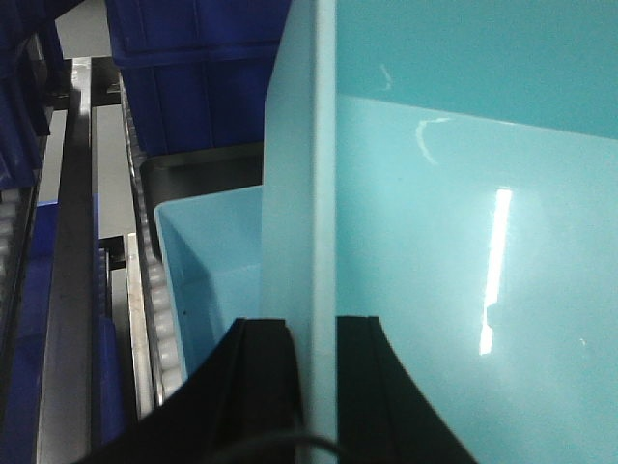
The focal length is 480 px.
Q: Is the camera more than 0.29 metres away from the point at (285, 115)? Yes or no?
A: No
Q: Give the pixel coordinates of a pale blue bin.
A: (434, 242)
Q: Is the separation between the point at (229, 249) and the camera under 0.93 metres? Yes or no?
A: Yes
